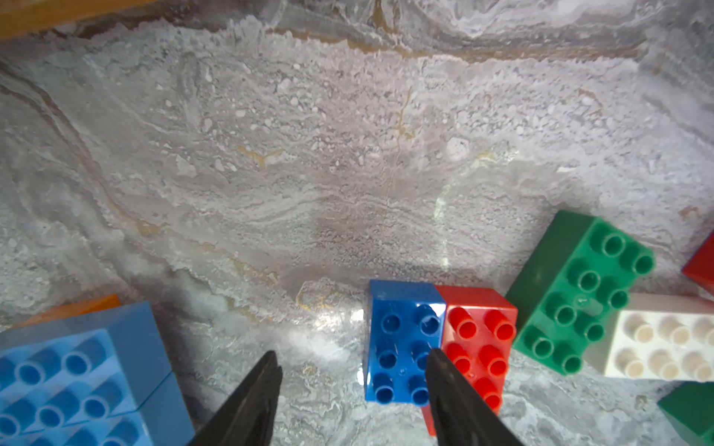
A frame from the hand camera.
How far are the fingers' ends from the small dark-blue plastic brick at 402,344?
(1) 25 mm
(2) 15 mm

(1)

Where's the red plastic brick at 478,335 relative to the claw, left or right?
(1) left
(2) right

(2)

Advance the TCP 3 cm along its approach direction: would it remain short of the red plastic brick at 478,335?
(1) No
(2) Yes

(1)

